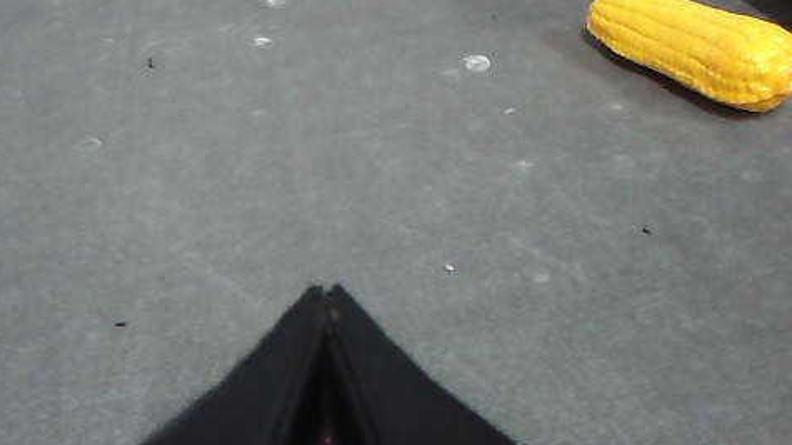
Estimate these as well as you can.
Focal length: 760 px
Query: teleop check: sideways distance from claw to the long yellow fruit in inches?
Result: Right by 7.8 inches
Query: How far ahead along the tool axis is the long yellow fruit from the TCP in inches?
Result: 10.0 inches
